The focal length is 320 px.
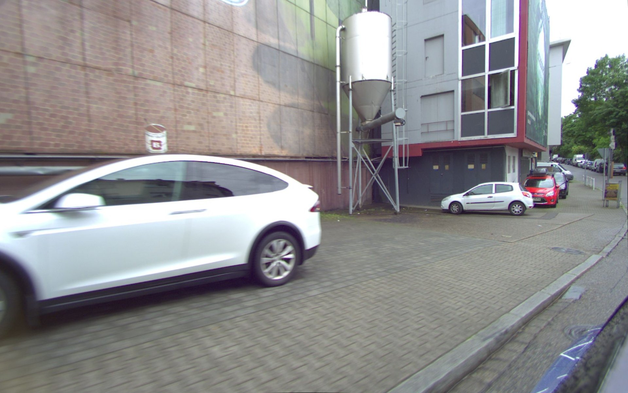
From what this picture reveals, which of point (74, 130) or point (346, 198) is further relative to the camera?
point (346, 198)

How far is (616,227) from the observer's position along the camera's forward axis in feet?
34.6

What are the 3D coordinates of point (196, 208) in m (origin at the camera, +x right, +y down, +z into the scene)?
(-1.29, 0.17, 3.69)

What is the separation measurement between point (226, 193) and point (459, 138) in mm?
16255

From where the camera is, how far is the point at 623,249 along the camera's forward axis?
7586 mm

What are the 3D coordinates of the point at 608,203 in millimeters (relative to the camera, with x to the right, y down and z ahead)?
(16490, 577, 17896)

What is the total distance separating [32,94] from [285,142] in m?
9.02

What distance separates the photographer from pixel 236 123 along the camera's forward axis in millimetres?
12834

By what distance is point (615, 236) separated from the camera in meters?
9.13

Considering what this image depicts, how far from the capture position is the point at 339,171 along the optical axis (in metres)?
15.9

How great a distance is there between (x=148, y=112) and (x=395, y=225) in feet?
29.1

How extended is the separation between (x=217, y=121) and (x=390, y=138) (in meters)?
8.41

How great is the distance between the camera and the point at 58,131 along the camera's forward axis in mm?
8416

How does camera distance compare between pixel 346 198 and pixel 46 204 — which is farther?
pixel 346 198

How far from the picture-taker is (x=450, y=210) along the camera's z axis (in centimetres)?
1683

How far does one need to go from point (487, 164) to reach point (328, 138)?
339 inches

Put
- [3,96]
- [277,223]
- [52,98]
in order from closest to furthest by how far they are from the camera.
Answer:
[277,223]
[3,96]
[52,98]

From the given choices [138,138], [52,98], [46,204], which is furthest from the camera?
[138,138]

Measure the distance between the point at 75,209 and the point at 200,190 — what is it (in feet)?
4.00

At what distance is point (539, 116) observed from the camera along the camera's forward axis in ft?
63.9

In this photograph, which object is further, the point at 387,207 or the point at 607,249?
the point at 387,207

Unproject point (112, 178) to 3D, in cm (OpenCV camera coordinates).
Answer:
(-198, -14, 325)

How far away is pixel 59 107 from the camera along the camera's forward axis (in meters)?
8.41
